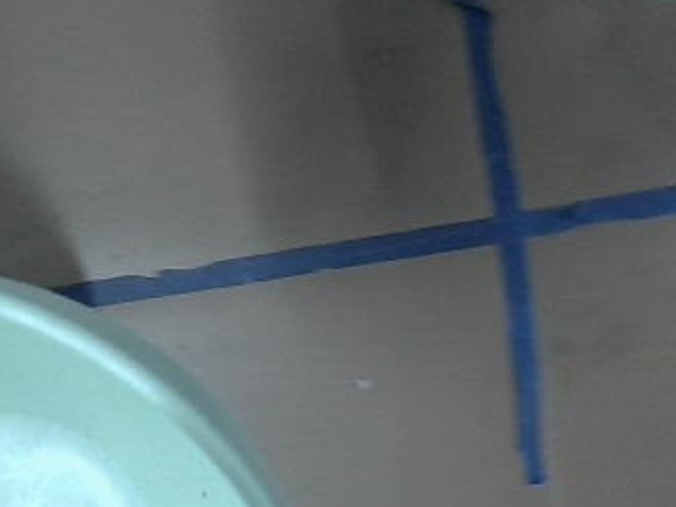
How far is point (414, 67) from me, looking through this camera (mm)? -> 348mm
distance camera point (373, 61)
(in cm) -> 34.8cm
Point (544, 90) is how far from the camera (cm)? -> 34.9cm
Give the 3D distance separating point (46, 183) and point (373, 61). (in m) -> 0.129m
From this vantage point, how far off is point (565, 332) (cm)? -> 36.4cm
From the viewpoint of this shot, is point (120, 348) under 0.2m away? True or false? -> true
